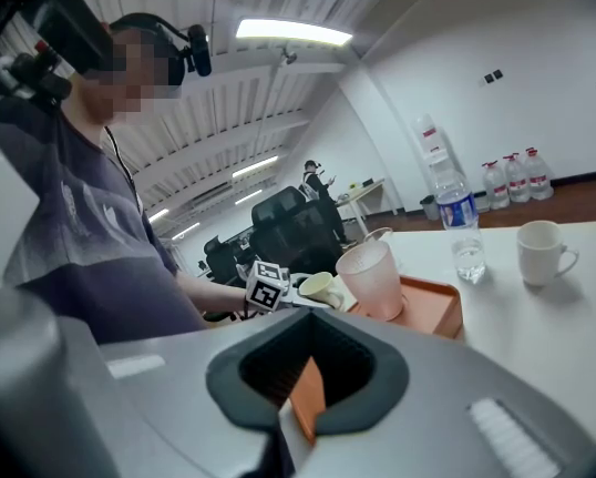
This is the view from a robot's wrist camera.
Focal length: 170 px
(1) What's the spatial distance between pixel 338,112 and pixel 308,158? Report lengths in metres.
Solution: Somewhere around 1.53 meters.
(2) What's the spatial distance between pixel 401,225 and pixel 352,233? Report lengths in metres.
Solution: Somewhere around 1.09 meters.
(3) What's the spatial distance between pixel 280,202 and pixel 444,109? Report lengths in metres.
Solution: Somewhere around 2.37 meters.
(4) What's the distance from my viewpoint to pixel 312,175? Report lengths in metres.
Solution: 2.52 meters.
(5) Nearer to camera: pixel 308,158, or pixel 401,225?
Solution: The closer one is pixel 401,225.
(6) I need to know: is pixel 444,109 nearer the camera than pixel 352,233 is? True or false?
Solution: True
